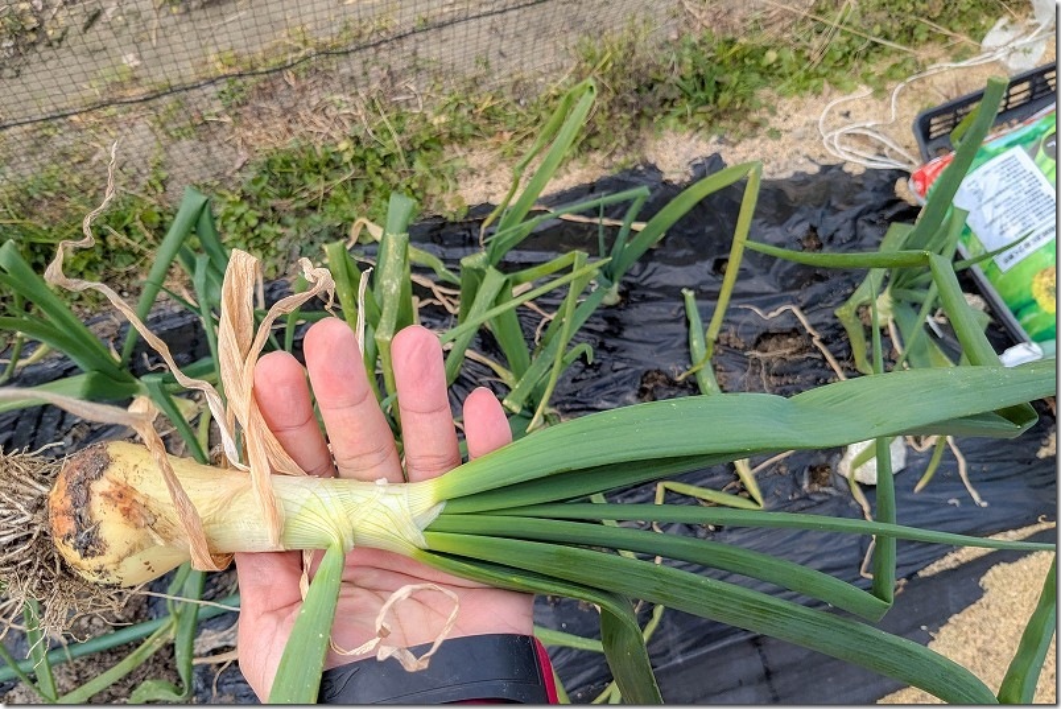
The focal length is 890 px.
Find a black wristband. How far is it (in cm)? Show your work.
Location: (446, 675)
Edges: (322, 685), (539, 664)
Apparent size = √((539 − 322)² + (685 − 664)²) = 218 px
Actual size ≈ 10.0 cm
Depth = focal length × actual size / apparent size = 890 × 10.0 / 218 = 40.8 cm
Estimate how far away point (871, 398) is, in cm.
36.4
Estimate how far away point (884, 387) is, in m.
0.365
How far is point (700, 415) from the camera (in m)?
0.367
